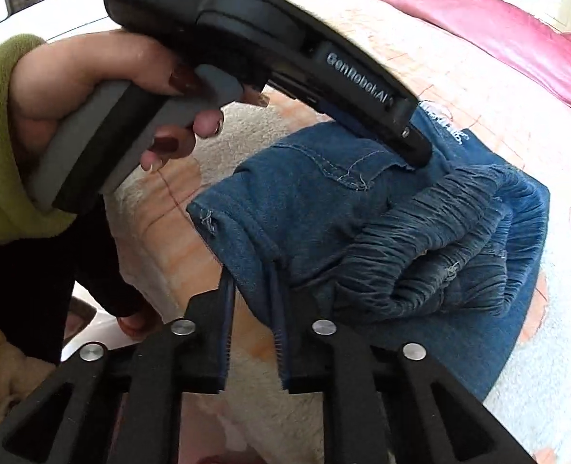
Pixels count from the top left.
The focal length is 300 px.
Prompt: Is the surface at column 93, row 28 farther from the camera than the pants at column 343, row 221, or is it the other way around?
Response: surface at column 93, row 28

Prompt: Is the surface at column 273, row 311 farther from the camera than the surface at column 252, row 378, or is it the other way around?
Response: surface at column 252, row 378

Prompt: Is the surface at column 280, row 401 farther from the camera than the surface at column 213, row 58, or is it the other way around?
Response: surface at column 280, row 401

